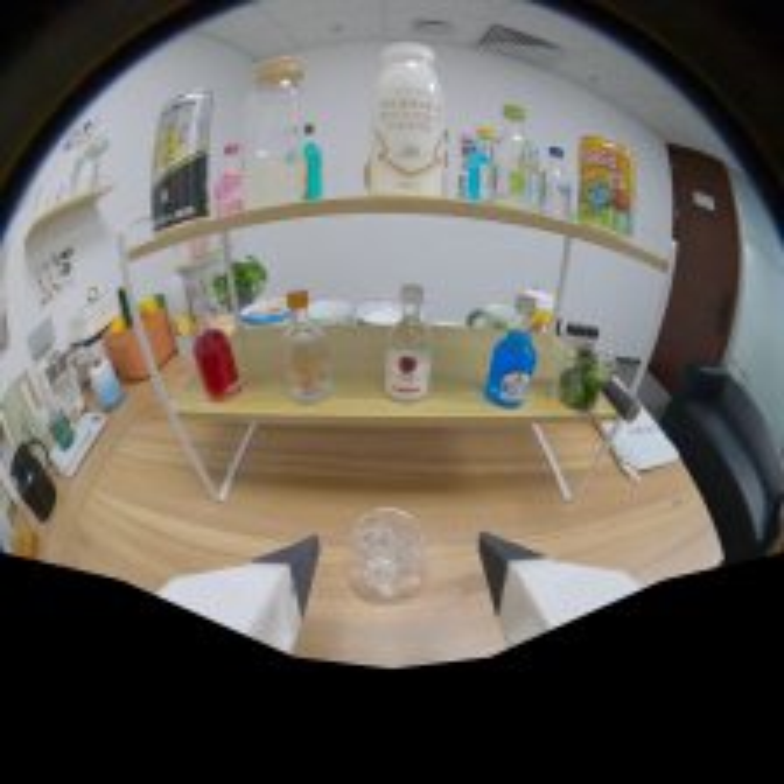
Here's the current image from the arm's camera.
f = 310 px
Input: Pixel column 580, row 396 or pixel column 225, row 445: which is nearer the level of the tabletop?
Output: Pixel column 225, row 445
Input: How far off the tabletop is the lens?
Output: Roughly 324 millimeters
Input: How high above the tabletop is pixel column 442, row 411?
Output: Roughly 160 millimeters
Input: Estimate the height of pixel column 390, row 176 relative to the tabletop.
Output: Roughly 346 millimeters
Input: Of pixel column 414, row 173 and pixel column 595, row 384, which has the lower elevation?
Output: Pixel column 595, row 384
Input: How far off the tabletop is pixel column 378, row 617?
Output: Roughly 0 millimeters
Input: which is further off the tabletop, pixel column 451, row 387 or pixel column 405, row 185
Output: Pixel column 405, row 185
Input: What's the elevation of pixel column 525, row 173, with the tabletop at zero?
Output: Roughly 362 millimeters
